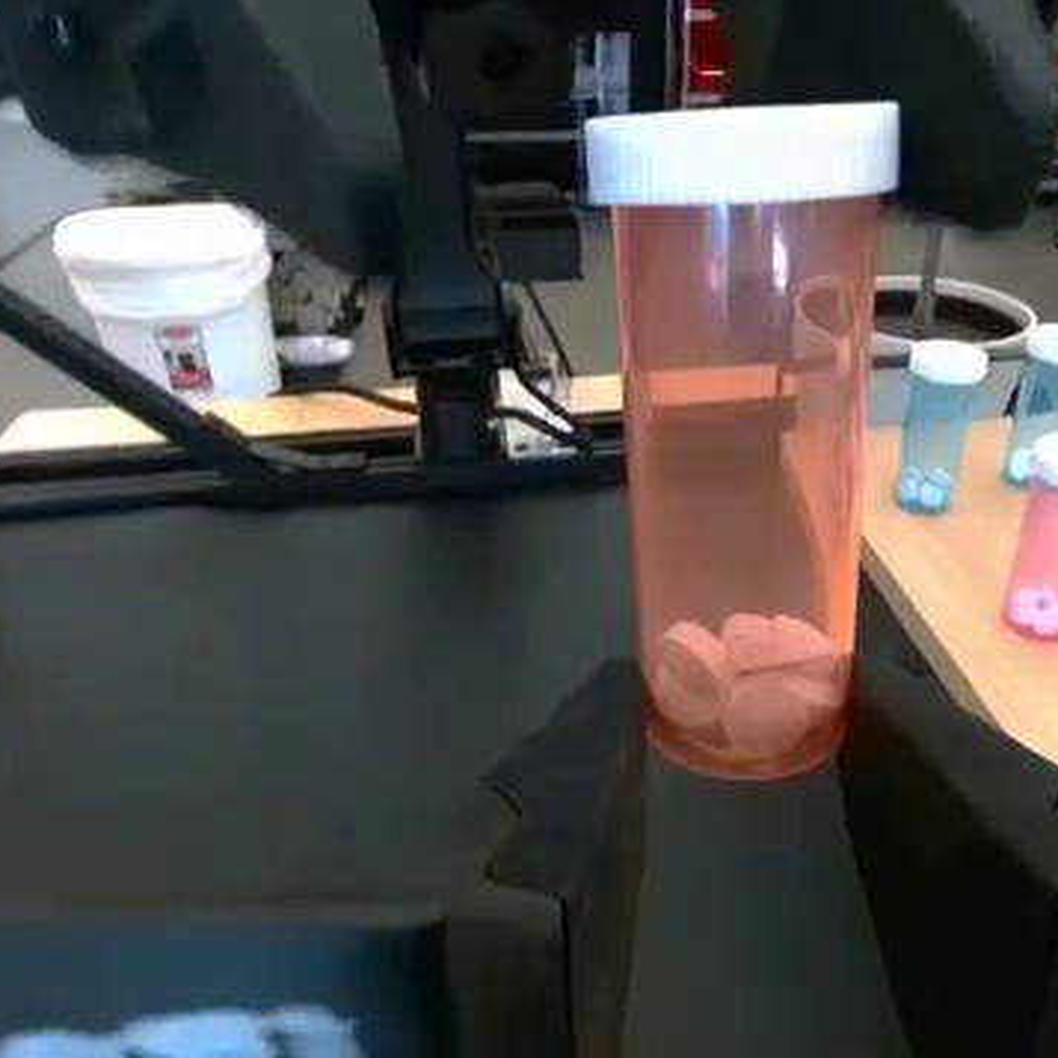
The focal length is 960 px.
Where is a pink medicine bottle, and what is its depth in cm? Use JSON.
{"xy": [742, 188], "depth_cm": 7.7}
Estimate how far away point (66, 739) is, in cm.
46.2
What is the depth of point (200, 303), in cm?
217.9
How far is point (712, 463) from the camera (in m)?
0.089
